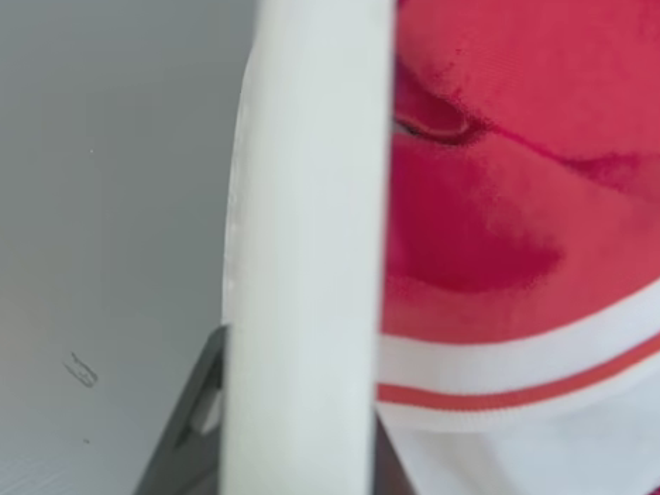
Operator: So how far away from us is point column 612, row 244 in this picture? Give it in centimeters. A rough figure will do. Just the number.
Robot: 14
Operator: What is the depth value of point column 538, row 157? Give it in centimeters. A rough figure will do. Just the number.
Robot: 13
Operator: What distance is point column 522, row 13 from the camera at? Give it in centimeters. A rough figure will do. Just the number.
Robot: 12
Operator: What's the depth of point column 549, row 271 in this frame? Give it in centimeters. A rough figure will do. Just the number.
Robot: 13
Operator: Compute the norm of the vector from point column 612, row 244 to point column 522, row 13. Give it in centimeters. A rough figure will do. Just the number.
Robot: 5
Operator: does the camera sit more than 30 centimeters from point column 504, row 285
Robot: No.
